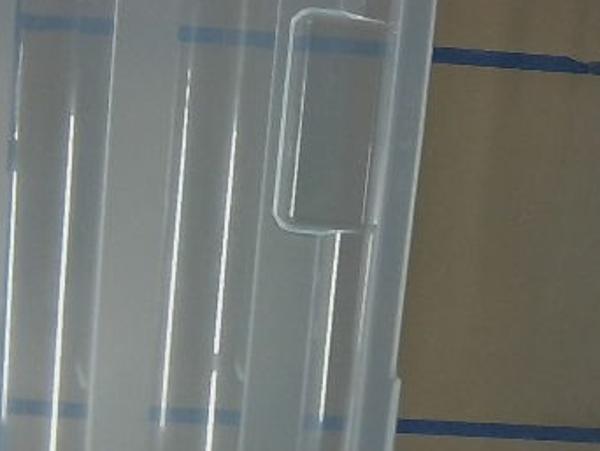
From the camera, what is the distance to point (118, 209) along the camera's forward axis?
0.52 metres

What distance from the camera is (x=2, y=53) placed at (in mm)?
503

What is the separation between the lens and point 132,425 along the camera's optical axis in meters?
0.54

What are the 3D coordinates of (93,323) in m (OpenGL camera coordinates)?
(-0.129, -0.061, -0.529)

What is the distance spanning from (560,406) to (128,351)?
28.0 cm

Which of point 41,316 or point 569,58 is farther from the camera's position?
point 41,316

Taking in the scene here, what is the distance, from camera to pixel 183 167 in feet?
1.68

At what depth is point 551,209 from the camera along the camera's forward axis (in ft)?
1.66

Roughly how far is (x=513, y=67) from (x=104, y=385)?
0.33 m

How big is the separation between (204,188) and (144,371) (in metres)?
0.12

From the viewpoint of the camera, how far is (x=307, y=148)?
1.659 ft

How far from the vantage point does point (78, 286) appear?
525 mm

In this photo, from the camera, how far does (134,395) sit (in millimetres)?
536

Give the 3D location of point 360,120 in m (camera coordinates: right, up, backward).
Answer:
(0.037, 0.065, -0.501)

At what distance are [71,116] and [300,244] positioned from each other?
0.16 metres

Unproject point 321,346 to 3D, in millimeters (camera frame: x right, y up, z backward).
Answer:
(14, -77, -527)

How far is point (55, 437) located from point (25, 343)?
0.211 ft

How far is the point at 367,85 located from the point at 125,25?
150 mm

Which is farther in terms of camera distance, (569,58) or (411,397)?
(411,397)

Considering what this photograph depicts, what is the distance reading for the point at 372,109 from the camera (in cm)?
50.0
